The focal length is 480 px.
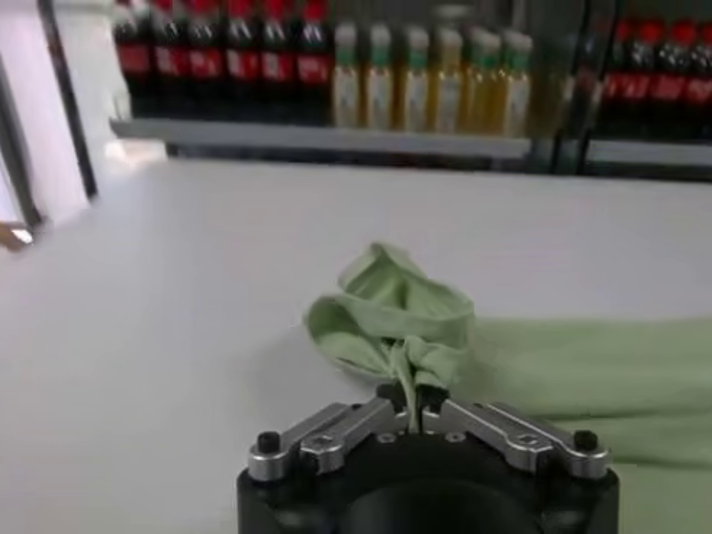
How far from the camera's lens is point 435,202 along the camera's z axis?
0.492m

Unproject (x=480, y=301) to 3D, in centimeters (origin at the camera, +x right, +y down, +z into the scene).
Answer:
(8.9, 2.4, 33.5)

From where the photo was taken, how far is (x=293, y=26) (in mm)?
961

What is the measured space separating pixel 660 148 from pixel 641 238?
741 millimetres

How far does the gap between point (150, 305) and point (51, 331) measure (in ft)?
0.182

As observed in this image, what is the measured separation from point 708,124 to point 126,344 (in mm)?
1230

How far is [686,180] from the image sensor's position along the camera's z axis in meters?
1.262

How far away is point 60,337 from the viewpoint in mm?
288

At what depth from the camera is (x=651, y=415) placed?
0.258 metres

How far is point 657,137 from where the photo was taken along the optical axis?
3.375ft

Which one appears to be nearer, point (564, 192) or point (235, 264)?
point (235, 264)

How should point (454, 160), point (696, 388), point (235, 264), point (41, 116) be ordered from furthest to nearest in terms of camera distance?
point (41, 116) > point (454, 160) > point (235, 264) > point (696, 388)

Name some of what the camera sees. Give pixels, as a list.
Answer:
- cloth [396, 322]

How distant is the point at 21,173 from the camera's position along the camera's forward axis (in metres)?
1.714

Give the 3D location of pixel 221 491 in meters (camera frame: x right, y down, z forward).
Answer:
(-0.057, 0.095, 0.204)

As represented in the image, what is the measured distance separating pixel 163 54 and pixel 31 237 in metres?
1.214

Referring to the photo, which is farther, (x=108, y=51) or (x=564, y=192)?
(x=108, y=51)

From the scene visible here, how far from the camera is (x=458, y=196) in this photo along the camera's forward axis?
0.507 metres
